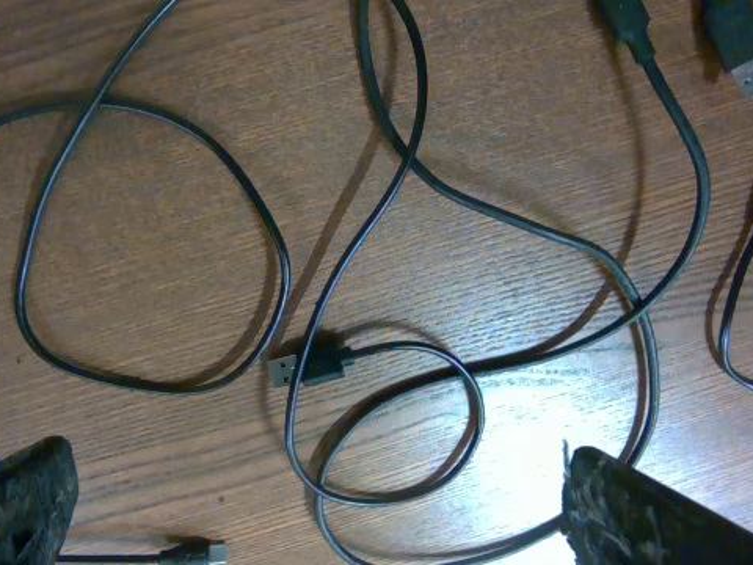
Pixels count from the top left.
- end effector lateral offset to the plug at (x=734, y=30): 15.3 centimeters to the right.
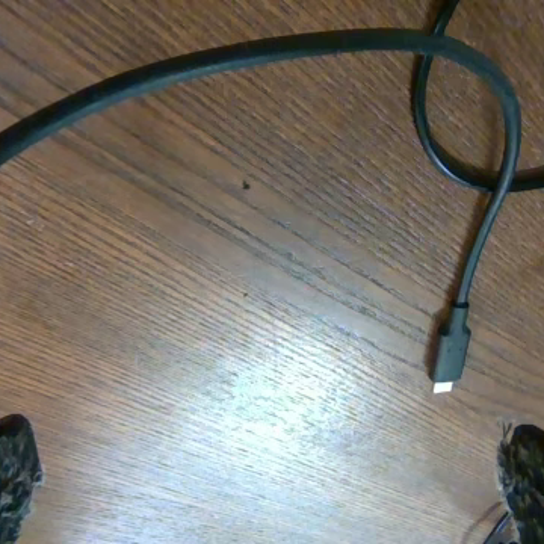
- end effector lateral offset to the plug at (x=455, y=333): 6.5 centimeters to the right.
